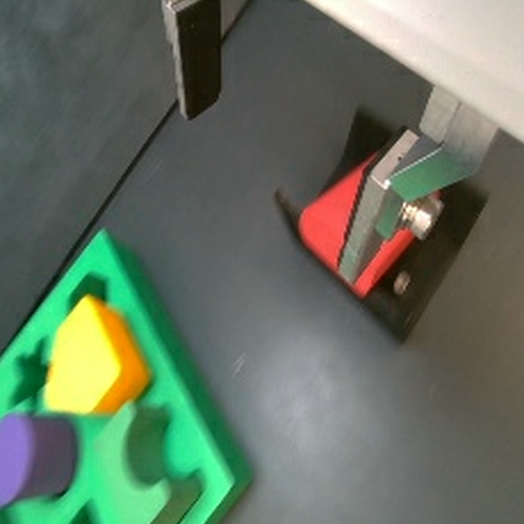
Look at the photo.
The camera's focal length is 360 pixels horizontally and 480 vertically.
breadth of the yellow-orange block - 66 millimetres.
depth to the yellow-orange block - 263 millimetres.
